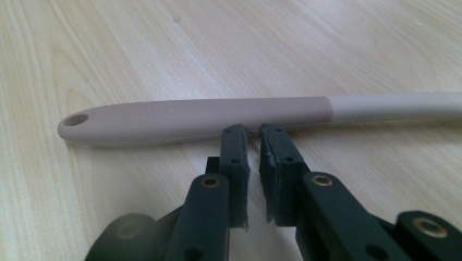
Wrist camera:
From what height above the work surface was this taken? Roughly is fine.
It's 4 in up.

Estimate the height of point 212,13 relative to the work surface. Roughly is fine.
It's 0 in up.

